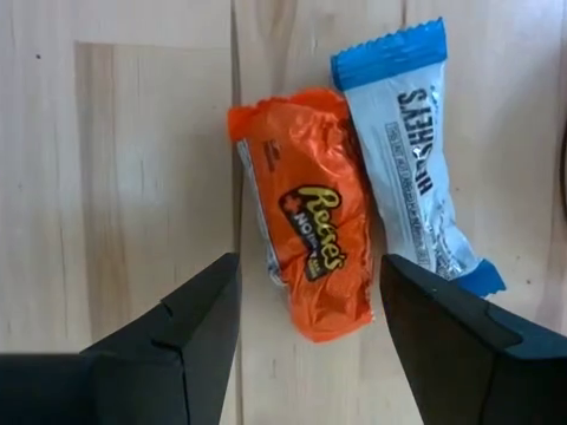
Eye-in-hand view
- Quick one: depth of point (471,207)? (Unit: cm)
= 13.8
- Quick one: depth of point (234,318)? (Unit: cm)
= 9.5
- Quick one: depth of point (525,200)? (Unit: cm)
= 14.2
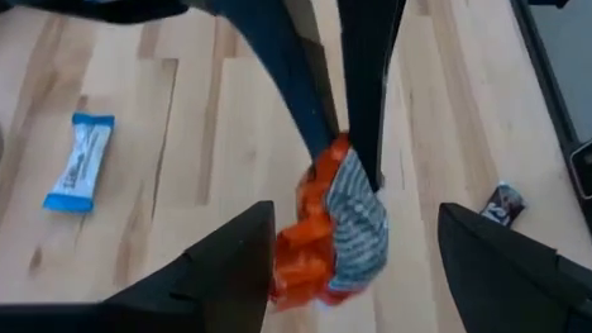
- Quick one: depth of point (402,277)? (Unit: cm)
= 31.7
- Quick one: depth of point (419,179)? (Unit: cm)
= 35.3
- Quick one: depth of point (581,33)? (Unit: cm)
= 150.0
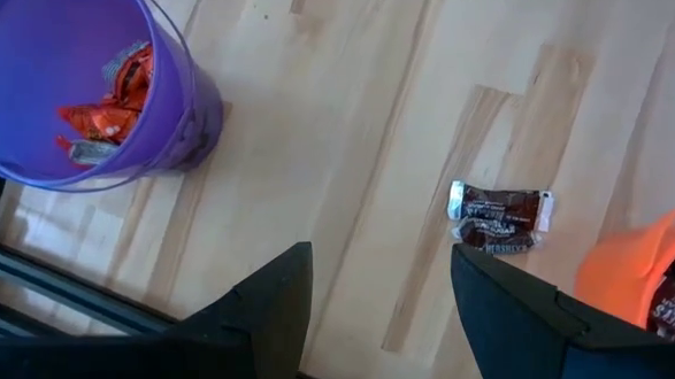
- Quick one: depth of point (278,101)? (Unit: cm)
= 33.8
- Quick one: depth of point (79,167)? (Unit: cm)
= 29.2
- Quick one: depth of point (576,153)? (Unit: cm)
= 29.0
